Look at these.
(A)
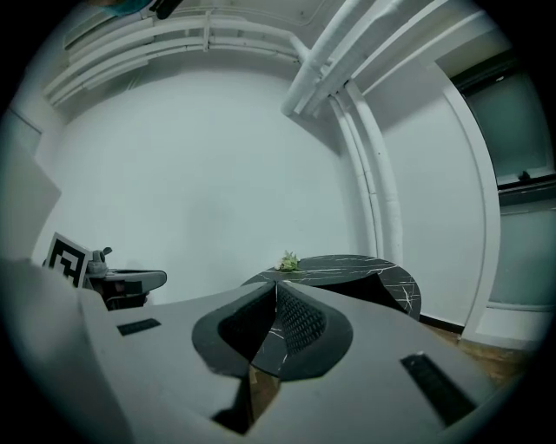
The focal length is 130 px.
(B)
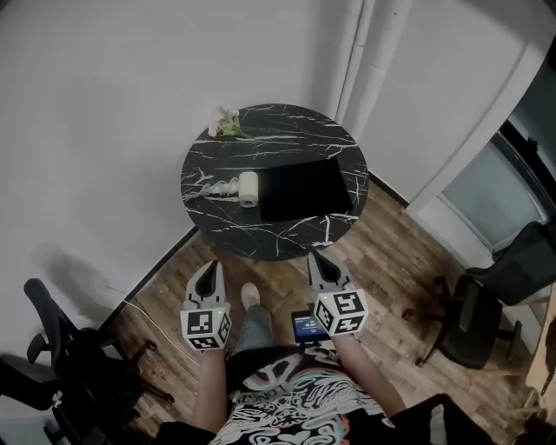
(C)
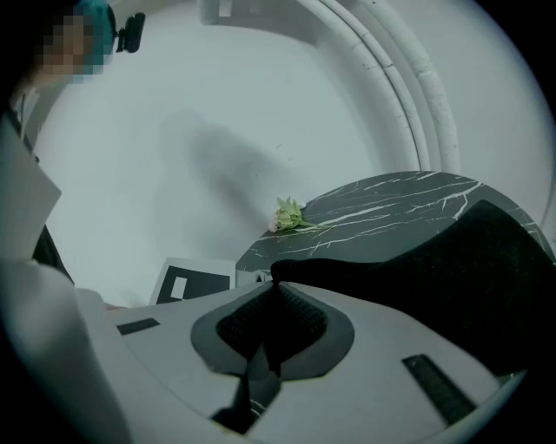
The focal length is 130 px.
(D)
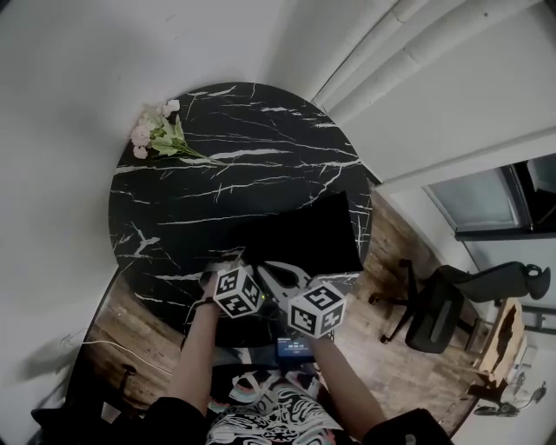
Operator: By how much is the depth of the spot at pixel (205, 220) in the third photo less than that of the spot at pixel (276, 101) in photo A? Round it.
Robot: 0.49 m.
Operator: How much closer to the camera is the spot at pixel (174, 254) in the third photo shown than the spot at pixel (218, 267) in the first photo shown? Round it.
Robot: 0.27 m.
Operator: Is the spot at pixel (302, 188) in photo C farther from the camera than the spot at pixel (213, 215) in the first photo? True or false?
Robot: False.
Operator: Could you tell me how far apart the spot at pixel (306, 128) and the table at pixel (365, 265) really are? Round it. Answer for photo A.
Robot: Roughly 1.22 m.
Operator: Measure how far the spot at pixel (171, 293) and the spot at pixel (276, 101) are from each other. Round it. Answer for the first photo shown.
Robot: Roughly 1.74 m.
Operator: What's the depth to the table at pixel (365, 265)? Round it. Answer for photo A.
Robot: Roughly 0.59 m.
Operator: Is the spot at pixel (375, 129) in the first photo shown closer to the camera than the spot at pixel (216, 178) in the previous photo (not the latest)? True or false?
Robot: False.
